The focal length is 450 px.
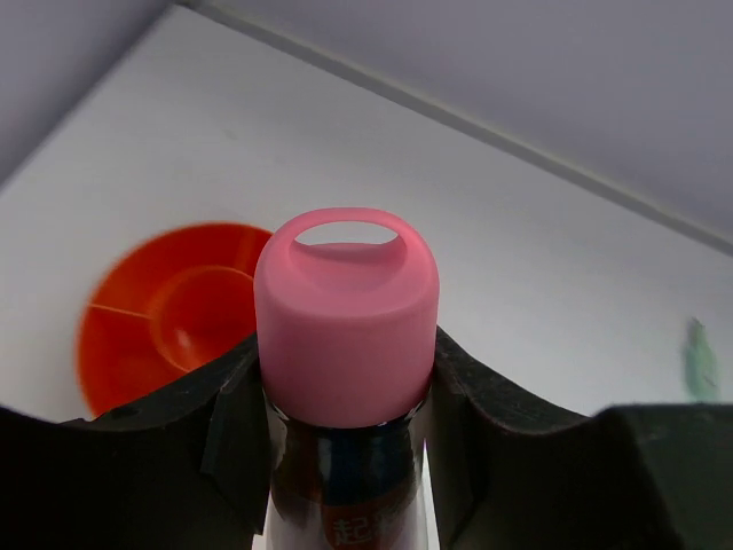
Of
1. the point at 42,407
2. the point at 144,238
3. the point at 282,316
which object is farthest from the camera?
the point at 144,238

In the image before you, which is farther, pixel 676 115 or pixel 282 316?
pixel 676 115

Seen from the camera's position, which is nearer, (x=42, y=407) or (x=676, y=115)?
(x=42, y=407)

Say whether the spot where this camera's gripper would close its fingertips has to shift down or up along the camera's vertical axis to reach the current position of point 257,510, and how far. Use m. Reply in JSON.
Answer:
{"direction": "down", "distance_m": 0.038}

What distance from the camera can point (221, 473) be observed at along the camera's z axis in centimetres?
8.1

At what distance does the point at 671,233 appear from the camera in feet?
1.672

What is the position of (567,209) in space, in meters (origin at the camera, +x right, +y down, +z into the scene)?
(0.217, -0.079, 0.488)

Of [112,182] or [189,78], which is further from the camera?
[189,78]

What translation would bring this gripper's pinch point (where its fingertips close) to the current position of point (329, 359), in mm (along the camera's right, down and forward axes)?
(-2, 0, -58)

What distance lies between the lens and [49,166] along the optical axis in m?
0.372

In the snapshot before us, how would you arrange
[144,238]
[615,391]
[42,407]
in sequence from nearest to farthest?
1. [42,407]
2. [144,238]
3. [615,391]

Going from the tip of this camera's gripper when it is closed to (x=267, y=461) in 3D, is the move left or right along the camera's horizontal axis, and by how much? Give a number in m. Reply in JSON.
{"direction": "left", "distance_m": 0.020}

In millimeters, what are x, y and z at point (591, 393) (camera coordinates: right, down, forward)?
(200, 101, 401)

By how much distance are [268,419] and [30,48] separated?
410mm

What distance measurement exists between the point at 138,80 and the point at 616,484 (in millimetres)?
508

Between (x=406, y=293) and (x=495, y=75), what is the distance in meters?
0.464

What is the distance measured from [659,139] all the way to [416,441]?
508 millimetres

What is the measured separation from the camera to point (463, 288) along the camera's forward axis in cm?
41.7

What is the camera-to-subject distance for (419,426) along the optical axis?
0.366 ft

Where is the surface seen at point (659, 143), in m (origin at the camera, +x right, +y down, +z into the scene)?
(0.313, -0.149, 0.479)

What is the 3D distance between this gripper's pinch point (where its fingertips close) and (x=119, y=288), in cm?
17.5

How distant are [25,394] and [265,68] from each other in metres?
0.370

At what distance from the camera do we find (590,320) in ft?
1.423

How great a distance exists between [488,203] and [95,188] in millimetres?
366

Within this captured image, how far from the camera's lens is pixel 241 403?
0.093 meters

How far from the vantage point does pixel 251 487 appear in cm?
10.0

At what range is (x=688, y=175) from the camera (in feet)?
1.634
